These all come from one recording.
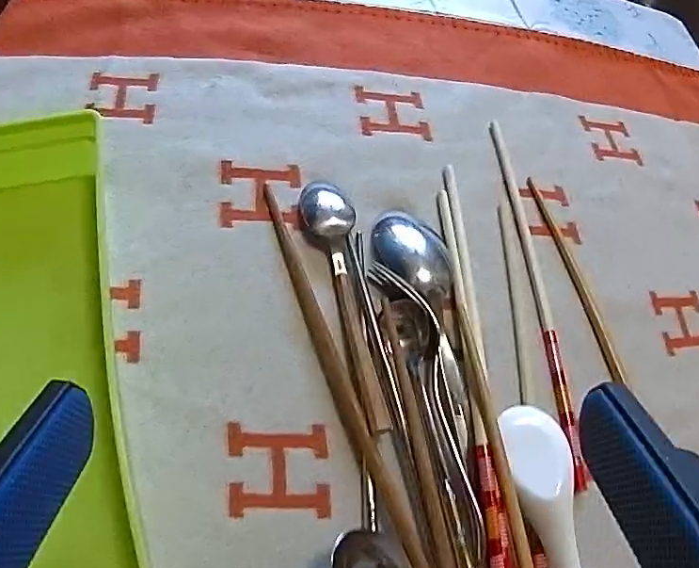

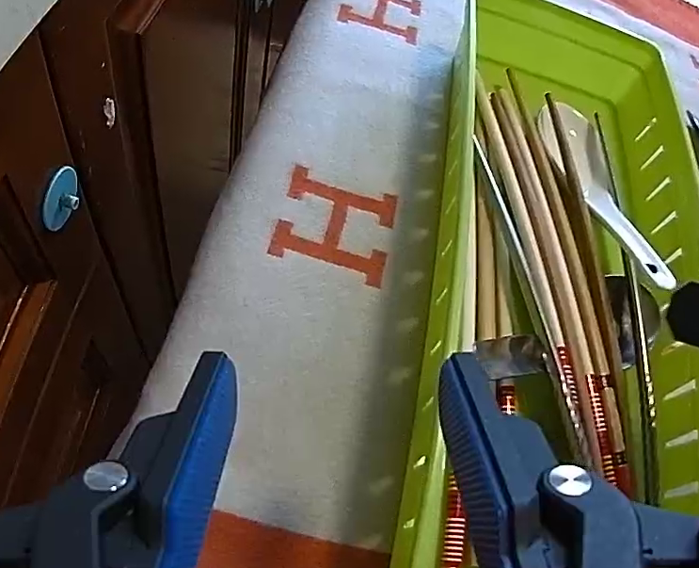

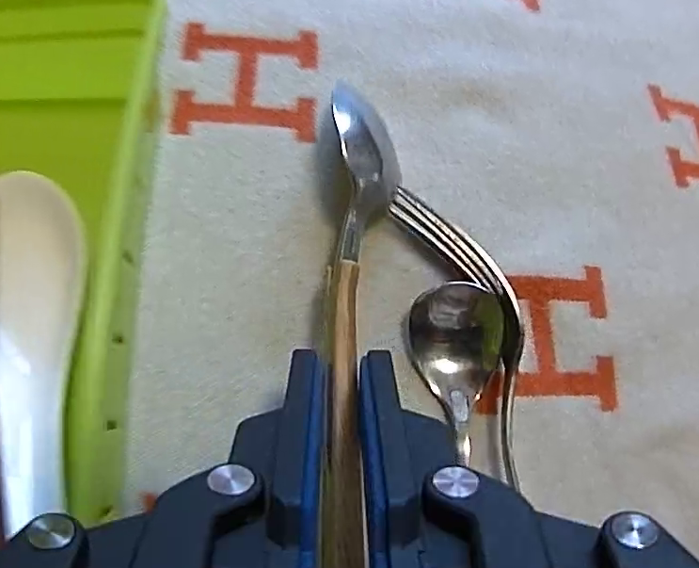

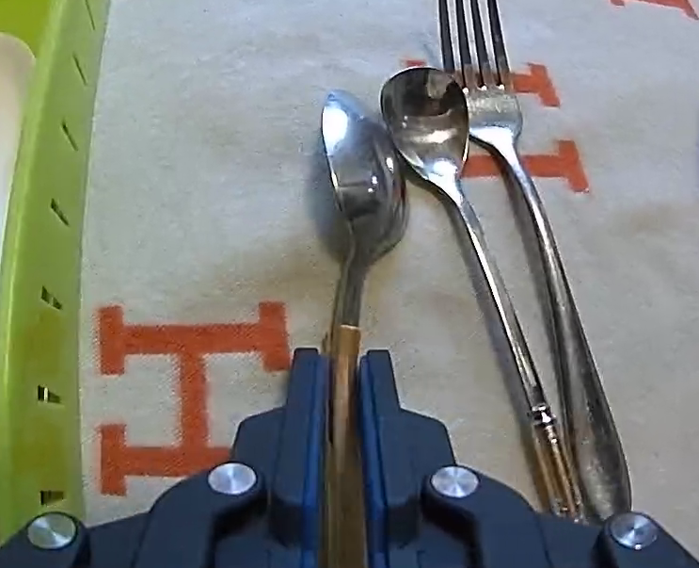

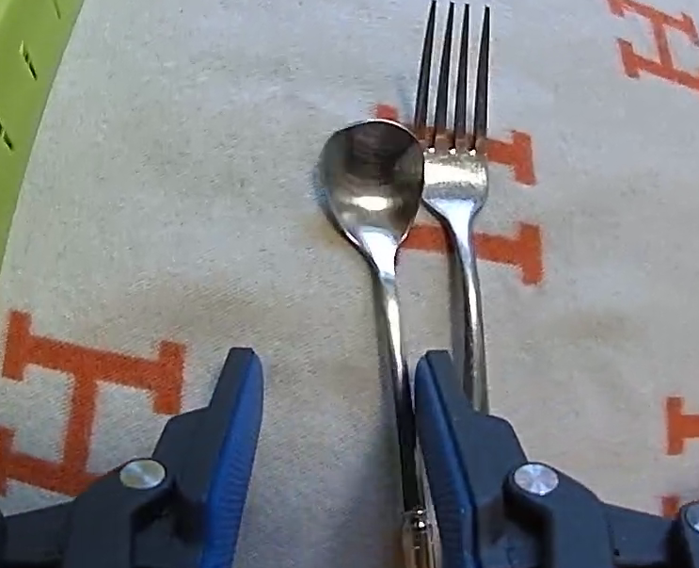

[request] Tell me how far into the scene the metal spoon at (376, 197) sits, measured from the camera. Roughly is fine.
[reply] It's 6 inches away.
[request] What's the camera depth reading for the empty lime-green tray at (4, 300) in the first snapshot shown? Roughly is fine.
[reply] I'd estimate 10 inches.
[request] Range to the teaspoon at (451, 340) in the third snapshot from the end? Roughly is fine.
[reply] Close to 6 inches.
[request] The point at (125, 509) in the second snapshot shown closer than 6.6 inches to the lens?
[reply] Yes.
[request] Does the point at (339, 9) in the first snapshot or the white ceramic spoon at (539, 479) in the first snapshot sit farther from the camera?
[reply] The point at (339, 9) in the first snapshot is the more distant one.
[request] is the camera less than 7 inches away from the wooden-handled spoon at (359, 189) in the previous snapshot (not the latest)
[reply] Yes.
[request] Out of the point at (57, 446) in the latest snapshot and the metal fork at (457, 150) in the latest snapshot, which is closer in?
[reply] Looks like the point at (57, 446) in the latest snapshot.
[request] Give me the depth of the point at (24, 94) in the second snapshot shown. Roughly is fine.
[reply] Estimated at 9 inches.
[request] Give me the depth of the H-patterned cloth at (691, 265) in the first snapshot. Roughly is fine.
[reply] It's roughly 14 inches from the lens.
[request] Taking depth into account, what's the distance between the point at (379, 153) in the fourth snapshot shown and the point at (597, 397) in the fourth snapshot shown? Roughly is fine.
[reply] I'd say 3 inches.
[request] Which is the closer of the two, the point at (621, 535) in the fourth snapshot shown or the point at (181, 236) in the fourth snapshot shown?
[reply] The point at (621, 535) in the fourth snapshot shown, by the look of it.
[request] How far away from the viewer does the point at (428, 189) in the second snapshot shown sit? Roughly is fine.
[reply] Looks like 10 inches.
